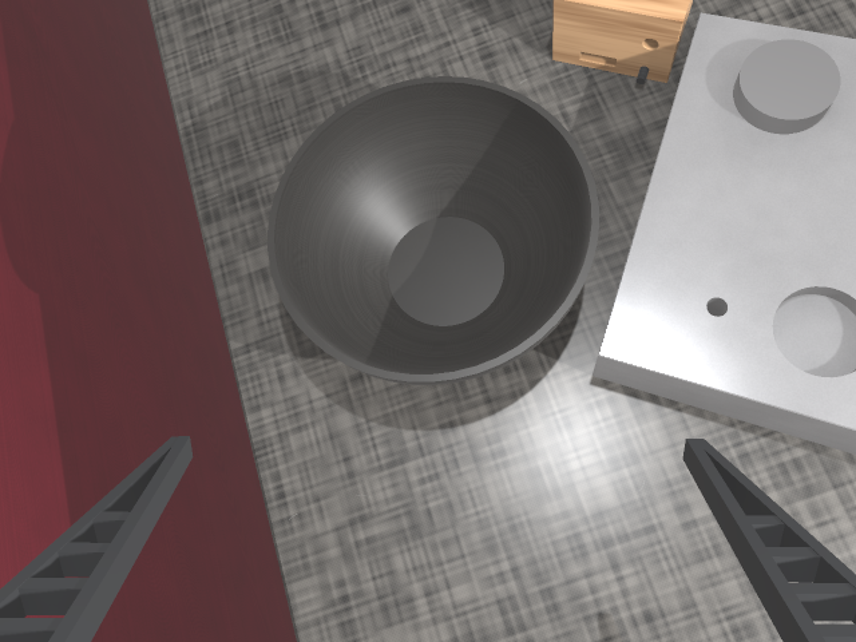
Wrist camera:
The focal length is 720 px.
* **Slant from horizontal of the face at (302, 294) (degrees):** 70
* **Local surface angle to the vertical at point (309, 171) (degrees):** 13
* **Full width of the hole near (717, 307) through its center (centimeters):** 0.9
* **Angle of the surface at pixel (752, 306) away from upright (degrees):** 90
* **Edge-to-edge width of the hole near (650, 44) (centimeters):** 0.8
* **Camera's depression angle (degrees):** 70
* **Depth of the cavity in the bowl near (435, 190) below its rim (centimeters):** 6.1
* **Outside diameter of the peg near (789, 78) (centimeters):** 4.3
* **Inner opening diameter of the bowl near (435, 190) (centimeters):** 14.0
